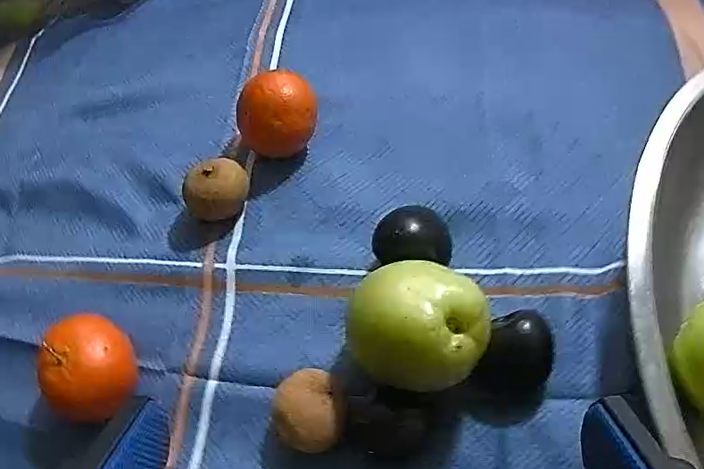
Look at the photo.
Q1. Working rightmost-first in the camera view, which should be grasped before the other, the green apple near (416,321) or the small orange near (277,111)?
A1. The green apple

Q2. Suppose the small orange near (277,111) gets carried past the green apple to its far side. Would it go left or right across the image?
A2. Right

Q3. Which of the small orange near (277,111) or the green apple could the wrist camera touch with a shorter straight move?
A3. The green apple

